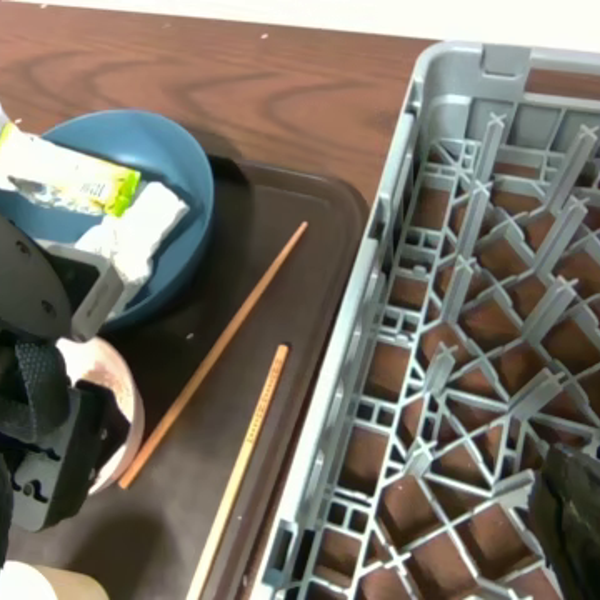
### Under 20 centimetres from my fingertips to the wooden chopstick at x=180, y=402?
no

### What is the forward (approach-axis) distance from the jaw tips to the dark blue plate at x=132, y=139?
about 41 centimetres

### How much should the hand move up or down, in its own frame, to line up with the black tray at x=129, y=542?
23 centimetres down

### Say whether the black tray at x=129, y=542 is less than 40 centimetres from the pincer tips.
yes

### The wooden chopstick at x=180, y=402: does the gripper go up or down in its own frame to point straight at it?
down

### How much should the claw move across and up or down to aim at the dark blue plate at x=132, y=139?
12 centimetres to the left, 0 centimetres up

